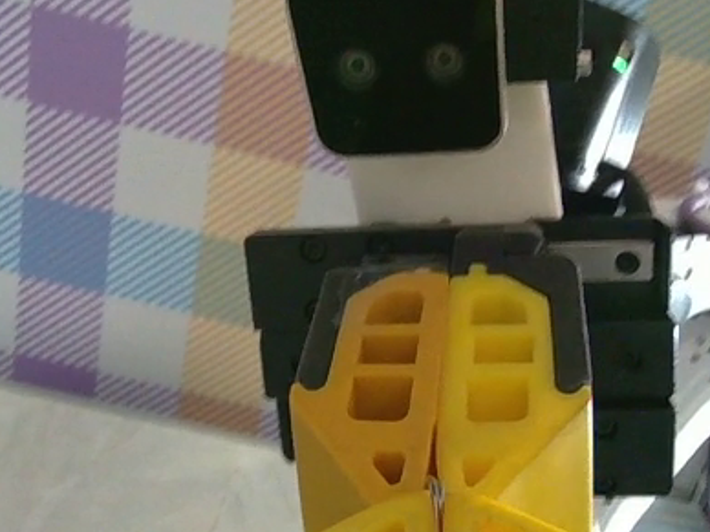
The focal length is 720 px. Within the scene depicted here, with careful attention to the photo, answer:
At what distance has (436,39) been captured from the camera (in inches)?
5.59

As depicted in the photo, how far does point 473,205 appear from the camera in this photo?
172 mm

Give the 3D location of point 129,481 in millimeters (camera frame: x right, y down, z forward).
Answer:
(-185, 179, 616)

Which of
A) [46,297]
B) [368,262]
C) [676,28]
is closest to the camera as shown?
[368,262]

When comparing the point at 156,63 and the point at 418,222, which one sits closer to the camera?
the point at 418,222

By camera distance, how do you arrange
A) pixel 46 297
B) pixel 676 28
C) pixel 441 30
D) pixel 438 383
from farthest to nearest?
1. pixel 46 297
2. pixel 676 28
3. pixel 441 30
4. pixel 438 383

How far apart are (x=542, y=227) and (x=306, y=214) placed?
54.1cm

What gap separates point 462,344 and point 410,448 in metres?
0.024

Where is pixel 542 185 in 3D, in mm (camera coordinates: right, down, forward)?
(44, -19, 166)

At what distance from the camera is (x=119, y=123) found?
69.7 centimetres

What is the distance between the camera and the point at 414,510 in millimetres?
84

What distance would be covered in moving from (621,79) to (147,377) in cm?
66.6

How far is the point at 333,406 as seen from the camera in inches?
4.57

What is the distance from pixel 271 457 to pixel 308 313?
21.26 inches

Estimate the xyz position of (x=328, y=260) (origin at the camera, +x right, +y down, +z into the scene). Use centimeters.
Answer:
(-0.6, -0.1, 16.7)

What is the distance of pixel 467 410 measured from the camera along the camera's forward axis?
11.4 cm

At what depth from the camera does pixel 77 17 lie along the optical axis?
2.194 ft

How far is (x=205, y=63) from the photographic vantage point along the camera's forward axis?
2.187 ft

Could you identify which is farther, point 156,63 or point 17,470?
point 156,63

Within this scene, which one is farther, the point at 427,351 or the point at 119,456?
the point at 119,456

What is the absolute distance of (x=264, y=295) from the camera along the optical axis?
17.1cm

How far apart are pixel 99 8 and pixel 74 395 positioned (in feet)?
1.312

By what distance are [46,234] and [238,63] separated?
26.4 centimetres
